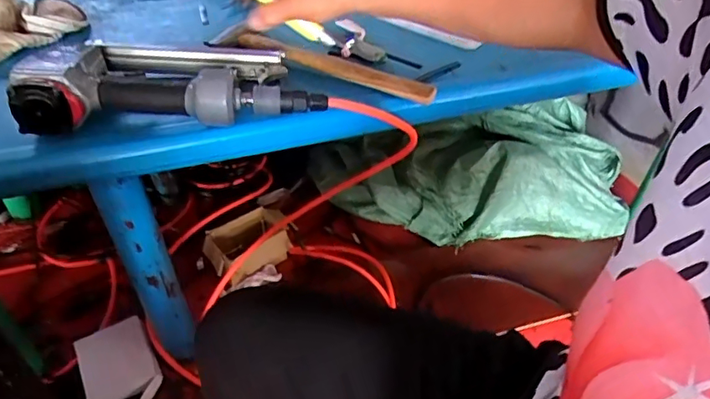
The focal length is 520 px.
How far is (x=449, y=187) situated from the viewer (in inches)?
42.63

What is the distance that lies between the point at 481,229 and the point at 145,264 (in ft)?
2.164

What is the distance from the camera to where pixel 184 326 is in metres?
0.783

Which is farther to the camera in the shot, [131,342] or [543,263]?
[543,263]

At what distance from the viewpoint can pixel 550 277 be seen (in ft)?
3.407

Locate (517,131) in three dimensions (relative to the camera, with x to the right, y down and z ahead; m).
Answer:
(0.342, -0.143, 1.099)

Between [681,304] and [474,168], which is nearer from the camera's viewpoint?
[681,304]

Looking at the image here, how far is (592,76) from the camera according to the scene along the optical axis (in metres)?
0.657

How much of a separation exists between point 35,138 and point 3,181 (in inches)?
1.90

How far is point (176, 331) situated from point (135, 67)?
1.320 feet

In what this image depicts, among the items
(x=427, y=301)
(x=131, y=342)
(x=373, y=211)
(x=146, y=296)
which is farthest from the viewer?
(x=373, y=211)

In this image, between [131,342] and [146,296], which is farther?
[131,342]

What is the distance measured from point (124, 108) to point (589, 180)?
0.925 metres

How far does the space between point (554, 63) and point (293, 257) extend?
59.3 cm

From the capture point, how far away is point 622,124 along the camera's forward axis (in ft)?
4.452

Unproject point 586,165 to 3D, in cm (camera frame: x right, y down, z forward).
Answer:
(47.9, -7.0, 108.2)

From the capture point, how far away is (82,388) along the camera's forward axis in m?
0.810

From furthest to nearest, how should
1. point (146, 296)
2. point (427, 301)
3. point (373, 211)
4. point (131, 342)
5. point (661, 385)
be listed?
point (373, 211)
point (427, 301)
point (131, 342)
point (146, 296)
point (661, 385)

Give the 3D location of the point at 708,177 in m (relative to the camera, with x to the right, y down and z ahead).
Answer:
(0.157, -0.010, 0.233)

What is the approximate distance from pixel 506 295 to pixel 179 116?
28.13 inches

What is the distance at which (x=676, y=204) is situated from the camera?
9.51 inches

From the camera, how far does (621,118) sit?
133.9 centimetres

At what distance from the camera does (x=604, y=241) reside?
1.086 metres
